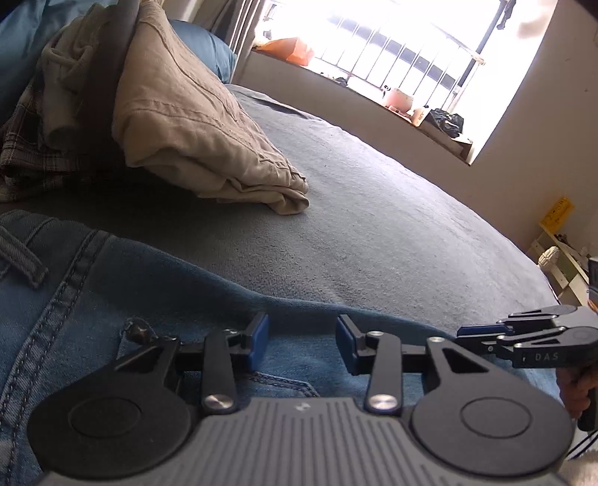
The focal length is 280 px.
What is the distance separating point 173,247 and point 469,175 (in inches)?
67.86

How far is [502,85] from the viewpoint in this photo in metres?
1.201

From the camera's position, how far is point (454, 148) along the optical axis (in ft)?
4.780

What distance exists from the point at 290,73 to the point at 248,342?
1.611 metres

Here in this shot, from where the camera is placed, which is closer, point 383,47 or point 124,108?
point 124,108

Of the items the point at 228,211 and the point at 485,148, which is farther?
the point at 485,148

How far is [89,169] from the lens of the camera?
0.177m

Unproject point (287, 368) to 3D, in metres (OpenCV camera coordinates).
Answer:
(-0.007, 0.059, 0.138)

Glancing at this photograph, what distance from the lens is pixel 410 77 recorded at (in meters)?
1.747

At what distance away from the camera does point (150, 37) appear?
0.479 feet

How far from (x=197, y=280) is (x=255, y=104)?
2.173 feet

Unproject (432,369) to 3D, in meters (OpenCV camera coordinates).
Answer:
(0.040, 0.035, 0.074)

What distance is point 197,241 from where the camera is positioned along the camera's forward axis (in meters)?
0.200

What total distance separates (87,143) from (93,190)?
44 mm

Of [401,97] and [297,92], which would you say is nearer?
[297,92]

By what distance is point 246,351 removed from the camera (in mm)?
99

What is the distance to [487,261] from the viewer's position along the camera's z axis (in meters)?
0.507

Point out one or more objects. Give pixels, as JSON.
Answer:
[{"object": "plaid garment", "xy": [34, 150]}, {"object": "bright window", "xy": [404, 45]}]
